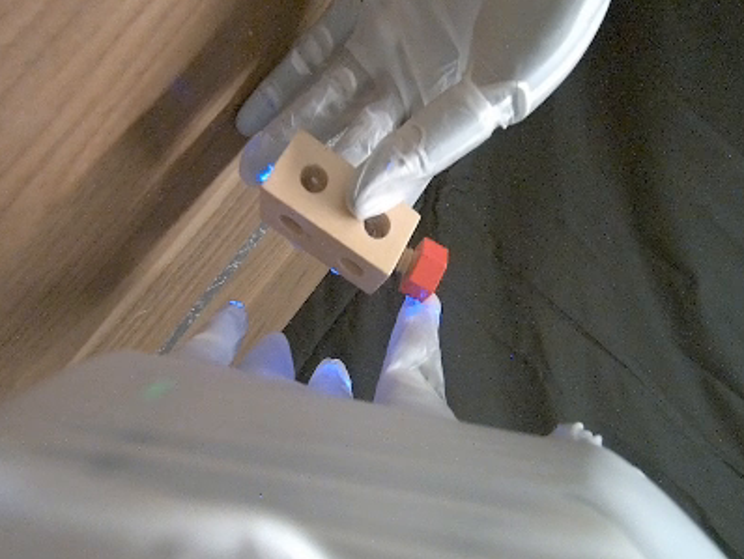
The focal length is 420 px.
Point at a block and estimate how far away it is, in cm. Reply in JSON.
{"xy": [339, 208], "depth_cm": 16.9}
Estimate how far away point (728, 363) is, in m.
0.62
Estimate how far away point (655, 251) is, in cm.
64.6
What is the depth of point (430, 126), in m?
0.16
